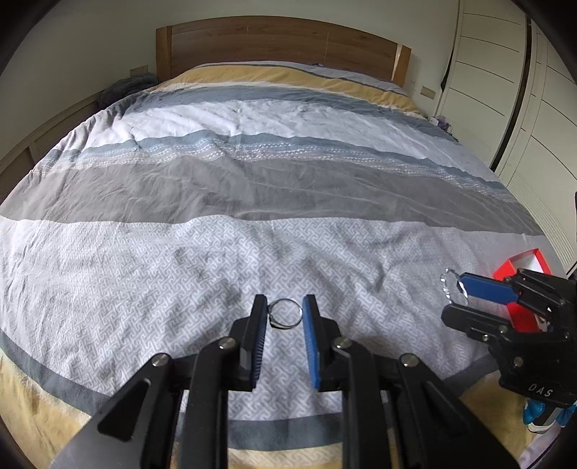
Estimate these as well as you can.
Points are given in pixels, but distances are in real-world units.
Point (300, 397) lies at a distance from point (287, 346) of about 3.8 centimetres.
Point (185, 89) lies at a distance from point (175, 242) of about 100.5 centimetres.
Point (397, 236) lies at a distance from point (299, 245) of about 11.5 centimetres.
